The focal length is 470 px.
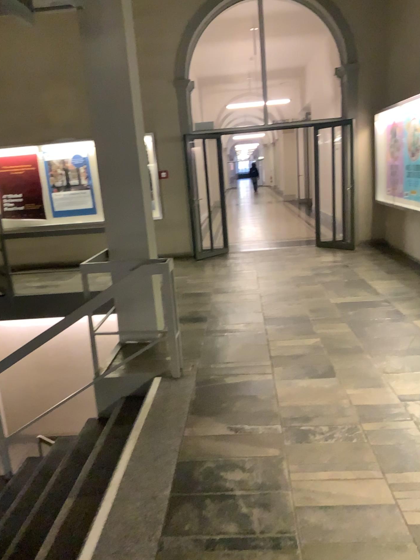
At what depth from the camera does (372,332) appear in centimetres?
418

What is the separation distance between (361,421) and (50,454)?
2.27 m

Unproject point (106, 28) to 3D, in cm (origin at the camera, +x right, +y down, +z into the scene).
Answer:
(-84, -203, 379)

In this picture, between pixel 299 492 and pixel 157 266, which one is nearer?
pixel 299 492

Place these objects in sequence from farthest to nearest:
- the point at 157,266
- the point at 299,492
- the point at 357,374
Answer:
the point at 157,266 → the point at 357,374 → the point at 299,492

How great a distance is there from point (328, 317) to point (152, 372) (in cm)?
189

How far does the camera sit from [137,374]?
377cm

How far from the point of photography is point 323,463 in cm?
242

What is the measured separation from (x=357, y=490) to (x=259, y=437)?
2.12 feet

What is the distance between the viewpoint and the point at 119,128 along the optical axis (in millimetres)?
3985

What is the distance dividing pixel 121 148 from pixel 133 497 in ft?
9.20

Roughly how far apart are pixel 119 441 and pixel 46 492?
532 millimetres

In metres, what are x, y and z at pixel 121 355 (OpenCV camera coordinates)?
(-0.75, 0.64, 4.05)

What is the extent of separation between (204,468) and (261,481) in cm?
32

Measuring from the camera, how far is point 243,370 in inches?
143

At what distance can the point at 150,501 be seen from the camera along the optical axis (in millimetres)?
2245

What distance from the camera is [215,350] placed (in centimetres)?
407

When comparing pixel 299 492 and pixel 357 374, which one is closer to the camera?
pixel 299 492

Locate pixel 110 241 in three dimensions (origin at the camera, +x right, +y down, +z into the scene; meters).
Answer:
(-0.88, -0.34, 4.21)

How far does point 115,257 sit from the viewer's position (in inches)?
166

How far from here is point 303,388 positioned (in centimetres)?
326

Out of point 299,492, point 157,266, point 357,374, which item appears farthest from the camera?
point 157,266
